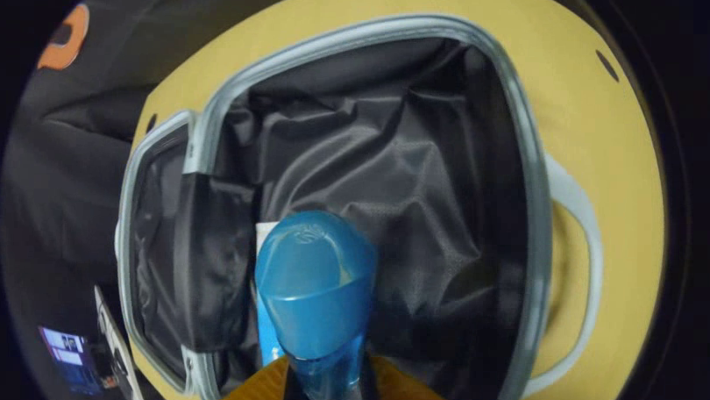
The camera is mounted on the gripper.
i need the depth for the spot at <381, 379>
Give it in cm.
9.7cm
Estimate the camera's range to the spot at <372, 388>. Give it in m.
0.090m
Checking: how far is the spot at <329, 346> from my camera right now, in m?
0.083m
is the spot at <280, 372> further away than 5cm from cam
yes
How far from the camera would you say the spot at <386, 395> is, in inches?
3.3in
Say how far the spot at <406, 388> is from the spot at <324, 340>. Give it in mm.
45mm
